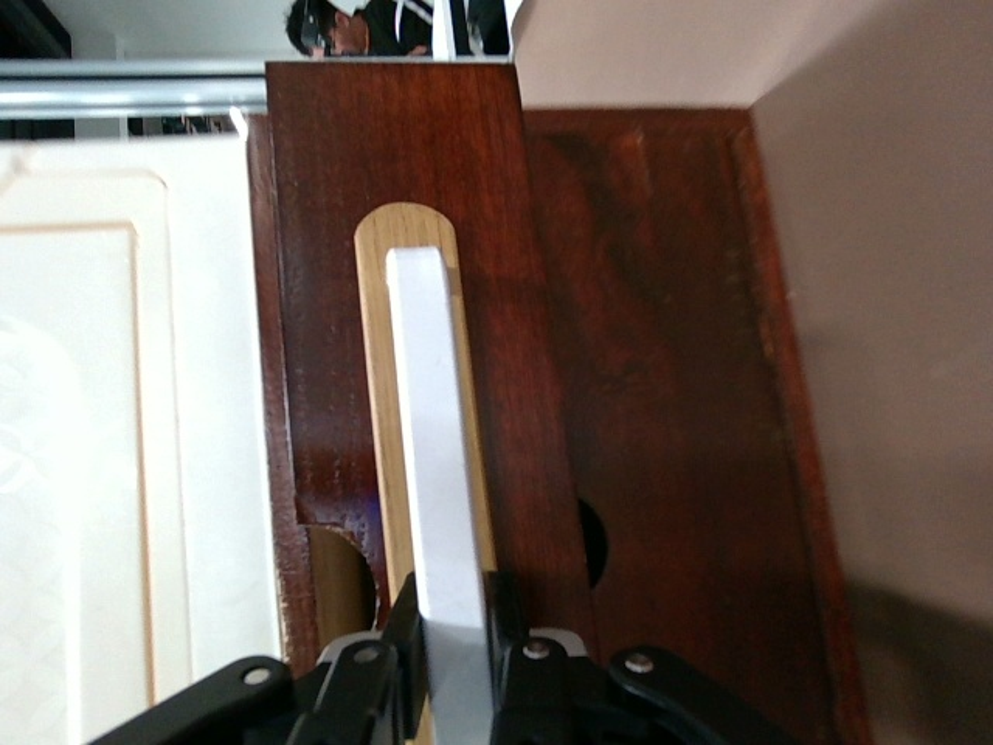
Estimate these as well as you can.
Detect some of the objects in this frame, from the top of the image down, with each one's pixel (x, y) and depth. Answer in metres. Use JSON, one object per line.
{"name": "silver metal rail", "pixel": [34, 89], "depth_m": 0.709}
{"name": "light wooden board", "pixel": [387, 227], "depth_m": 0.170}
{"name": "dark wooden cabinet", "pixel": [649, 447], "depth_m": 0.220}
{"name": "white door", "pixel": [137, 562], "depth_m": 0.197}

